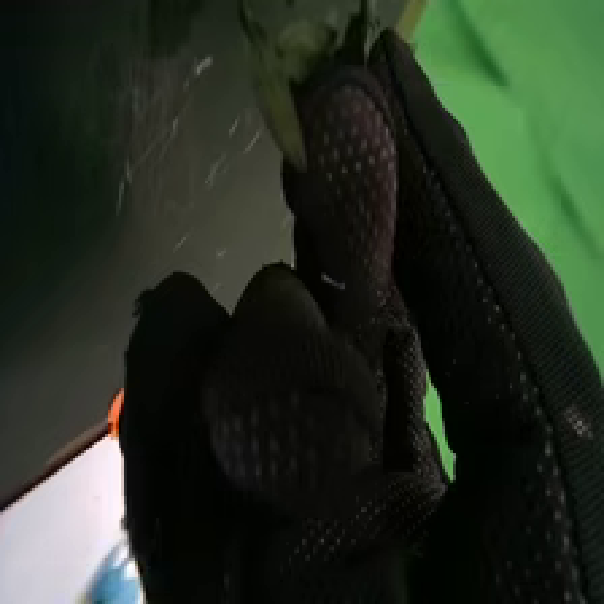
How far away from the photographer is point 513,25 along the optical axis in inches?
43.25

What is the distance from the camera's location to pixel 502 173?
1107 millimetres

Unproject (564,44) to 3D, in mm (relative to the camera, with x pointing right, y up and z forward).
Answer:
(924, 511, 1076)

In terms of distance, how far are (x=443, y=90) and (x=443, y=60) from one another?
0.207ft

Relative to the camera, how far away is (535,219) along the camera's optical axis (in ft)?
3.604

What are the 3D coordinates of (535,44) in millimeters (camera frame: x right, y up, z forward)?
(831, 519, 1089)

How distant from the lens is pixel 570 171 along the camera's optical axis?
1.086m

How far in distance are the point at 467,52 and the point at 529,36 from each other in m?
0.213

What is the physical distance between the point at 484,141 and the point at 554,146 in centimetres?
24.2

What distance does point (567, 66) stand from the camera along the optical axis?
1077mm

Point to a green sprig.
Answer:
[279, 109]

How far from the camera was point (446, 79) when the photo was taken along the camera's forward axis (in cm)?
112.8

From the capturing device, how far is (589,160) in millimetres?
1078

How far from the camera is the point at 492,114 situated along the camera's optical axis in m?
1.109
